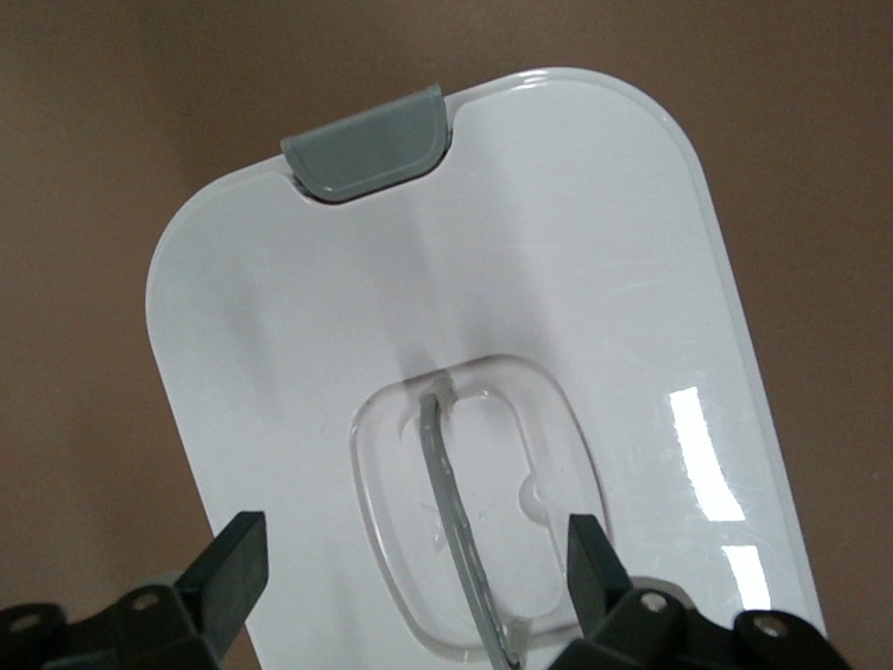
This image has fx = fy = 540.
Reading the image line by line, starting at the top like a page of text, which of the grey clip at (367, 152) or the lid at (544, 275) comes later?
The lid.
Were the wrist camera rolled upside down about its lens axis, would the grey clip at (367, 152) show up to the right or left of the lid at (544, 275)?
Right.
To increase the gap between the lid at (544, 275) and the grey clip at (367, 152) by moving only the lid at (544, 275), do I sweep it right or left in the image?
Right.
